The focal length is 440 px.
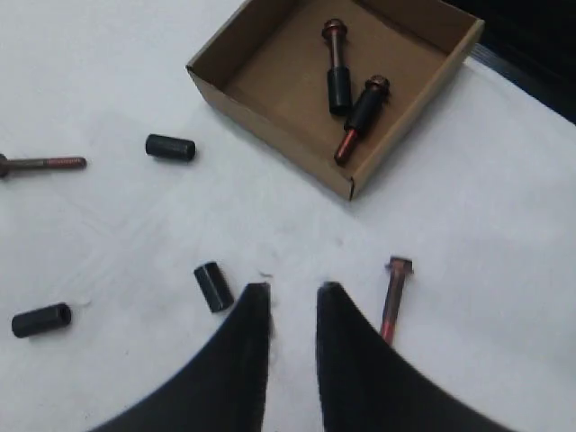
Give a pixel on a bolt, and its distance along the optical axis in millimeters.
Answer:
(395, 297), 290 millimeters

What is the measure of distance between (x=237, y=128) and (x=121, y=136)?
9.0 centimetres

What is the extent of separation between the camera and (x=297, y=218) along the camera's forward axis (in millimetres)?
315

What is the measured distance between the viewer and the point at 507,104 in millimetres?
327

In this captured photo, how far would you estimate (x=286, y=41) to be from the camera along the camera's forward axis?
350 mm

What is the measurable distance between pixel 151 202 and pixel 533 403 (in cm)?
28.8

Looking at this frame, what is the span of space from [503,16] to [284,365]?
0.990 feet

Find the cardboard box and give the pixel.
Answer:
(271, 121)

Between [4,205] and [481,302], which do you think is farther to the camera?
[4,205]

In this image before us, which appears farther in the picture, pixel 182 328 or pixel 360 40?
pixel 360 40

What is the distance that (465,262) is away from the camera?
0.985ft

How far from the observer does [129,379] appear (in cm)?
29.4

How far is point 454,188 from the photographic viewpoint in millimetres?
313

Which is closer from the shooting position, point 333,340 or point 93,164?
point 333,340

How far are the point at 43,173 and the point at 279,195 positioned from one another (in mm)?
181

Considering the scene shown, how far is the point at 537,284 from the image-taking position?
0.965 ft

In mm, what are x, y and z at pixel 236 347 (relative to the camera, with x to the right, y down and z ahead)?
(-11, 28, 82)

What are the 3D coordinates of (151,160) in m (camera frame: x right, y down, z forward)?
(-0.107, -0.027, 0.333)

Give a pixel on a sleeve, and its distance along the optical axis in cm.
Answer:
(213, 285), 29.3 cm

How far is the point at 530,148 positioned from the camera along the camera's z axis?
1.041 ft
